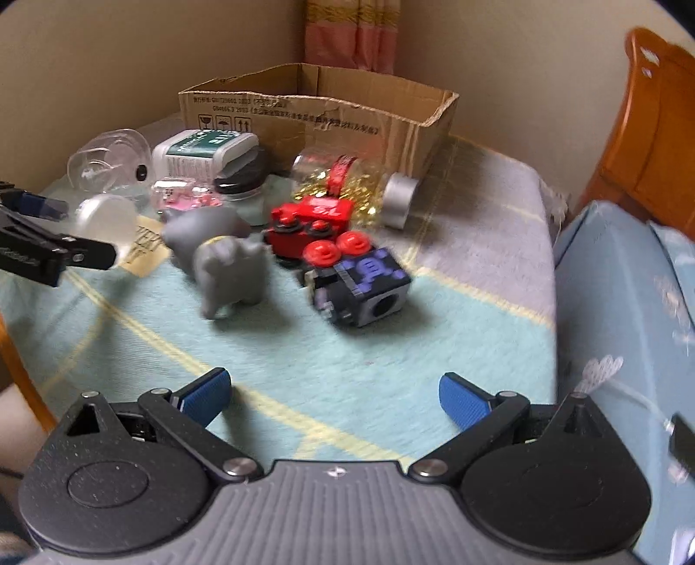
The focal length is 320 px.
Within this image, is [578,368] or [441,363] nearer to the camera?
[441,363]

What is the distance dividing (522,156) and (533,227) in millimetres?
845

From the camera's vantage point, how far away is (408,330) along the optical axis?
0.18 meters

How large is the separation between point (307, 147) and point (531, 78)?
941 mm

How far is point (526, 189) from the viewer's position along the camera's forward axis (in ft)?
1.09

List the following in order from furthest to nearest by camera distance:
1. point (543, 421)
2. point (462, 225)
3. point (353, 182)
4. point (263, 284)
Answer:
point (462, 225), point (353, 182), point (263, 284), point (543, 421)

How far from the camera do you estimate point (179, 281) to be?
190 mm

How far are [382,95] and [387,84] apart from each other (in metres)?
0.02

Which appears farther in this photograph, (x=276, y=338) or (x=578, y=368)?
(x=578, y=368)

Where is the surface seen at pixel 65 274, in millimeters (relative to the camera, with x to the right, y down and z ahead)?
(-210, -18, 185)

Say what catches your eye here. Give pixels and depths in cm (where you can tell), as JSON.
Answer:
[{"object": "grey elephant", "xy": [221, 260], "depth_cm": 14.7}, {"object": "blue-covered bed", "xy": [629, 304]}]

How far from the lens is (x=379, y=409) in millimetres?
149

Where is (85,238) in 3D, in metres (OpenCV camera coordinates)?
(-0.155, -0.036, 0.153)

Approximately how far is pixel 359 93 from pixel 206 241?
1.265 ft

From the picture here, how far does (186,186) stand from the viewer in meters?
0.22

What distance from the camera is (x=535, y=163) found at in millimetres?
869

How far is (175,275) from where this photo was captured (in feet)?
0.64

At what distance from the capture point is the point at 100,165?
0.19 metres
